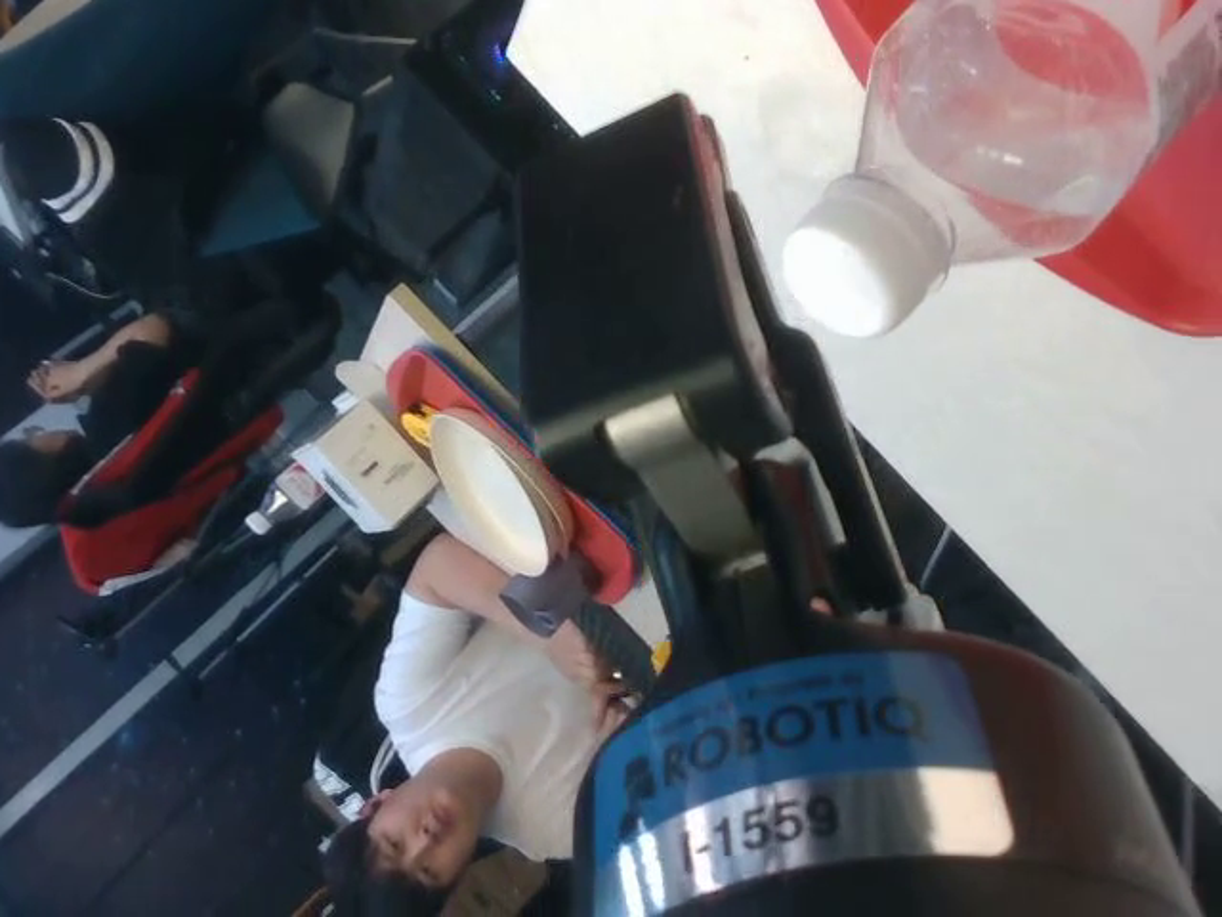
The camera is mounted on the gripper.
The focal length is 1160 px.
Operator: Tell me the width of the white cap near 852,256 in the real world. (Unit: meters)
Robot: Approximately 0.031 m.
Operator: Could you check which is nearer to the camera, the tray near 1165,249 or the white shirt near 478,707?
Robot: the tray
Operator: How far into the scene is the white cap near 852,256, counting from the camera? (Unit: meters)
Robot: I'd estimate 0.247 m.
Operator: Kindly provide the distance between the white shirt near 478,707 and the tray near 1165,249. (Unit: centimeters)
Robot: Around 161.9 cm, point to point.
